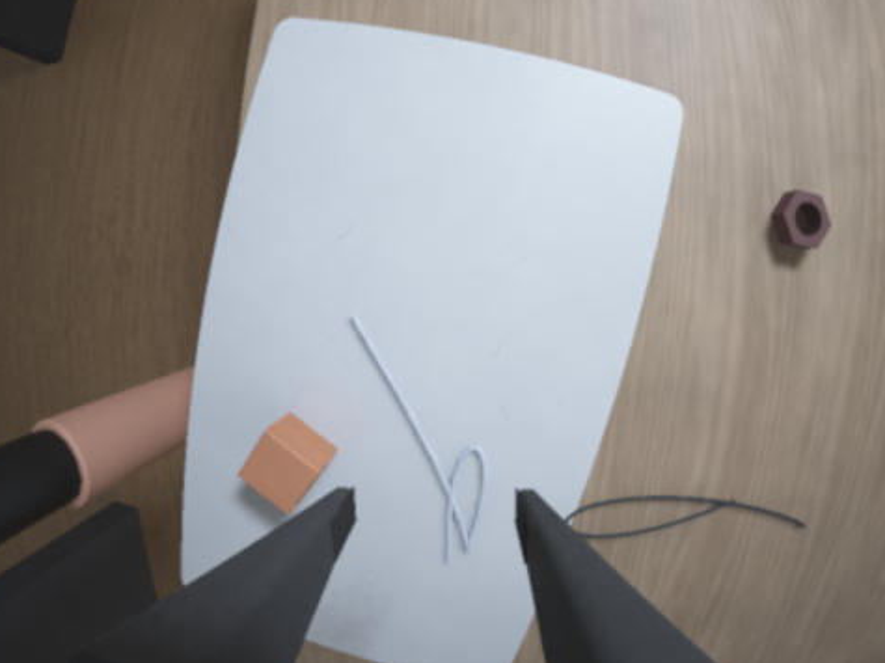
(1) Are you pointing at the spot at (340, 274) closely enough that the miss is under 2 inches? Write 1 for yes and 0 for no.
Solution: 0
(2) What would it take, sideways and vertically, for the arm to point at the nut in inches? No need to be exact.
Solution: 10 inches to the right, 5 inches up.
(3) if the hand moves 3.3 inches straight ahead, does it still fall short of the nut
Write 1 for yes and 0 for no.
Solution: 1
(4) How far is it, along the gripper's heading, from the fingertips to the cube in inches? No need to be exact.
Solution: 6 inches.
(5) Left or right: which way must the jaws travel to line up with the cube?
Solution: Left.
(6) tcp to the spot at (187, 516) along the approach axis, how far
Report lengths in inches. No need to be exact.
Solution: 8 inches.
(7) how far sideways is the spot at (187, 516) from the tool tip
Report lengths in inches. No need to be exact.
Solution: 9 inches to the left.
